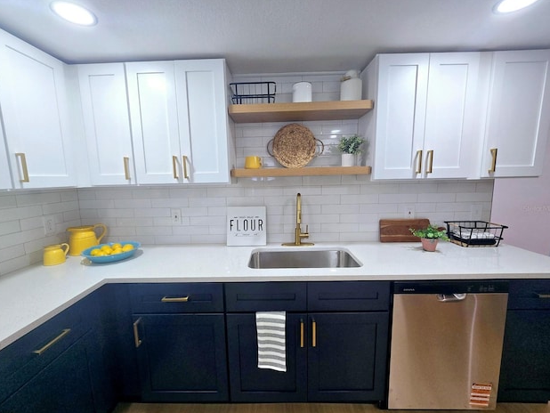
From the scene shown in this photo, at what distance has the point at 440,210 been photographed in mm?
1889

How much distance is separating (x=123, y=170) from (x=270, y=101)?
3.80 feet

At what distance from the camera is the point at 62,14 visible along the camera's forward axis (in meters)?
1.07

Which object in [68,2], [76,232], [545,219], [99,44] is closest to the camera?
[68,2]

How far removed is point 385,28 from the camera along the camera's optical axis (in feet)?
4.12

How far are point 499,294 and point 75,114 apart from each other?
9.29 feet

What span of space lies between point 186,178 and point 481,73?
6.78ft

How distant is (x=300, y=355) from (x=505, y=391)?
1249mm

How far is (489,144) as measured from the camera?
1543 millimetres

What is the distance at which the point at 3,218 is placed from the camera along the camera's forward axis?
1325mm

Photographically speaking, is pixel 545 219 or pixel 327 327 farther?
pixel 545 219

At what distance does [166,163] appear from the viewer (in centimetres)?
156

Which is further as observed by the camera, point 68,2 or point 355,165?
point 355,165

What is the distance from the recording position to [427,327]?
4.32 feet

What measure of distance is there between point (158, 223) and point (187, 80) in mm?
1139

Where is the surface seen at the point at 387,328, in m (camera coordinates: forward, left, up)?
(1.33, -0.66, -0.72)

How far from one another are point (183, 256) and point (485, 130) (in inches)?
87.9

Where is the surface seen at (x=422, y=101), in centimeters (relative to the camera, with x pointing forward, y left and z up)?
(151, -97, 69)

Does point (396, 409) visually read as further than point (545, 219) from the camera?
No

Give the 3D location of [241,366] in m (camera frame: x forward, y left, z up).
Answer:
(1.37, 0.21, -0.98)

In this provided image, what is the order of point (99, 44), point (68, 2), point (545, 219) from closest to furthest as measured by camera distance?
point (68, 2) → point (99, 44) → point (545, 219)

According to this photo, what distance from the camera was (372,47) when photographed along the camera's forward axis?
144 centimetres

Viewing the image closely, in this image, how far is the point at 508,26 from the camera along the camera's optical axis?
1257 mm
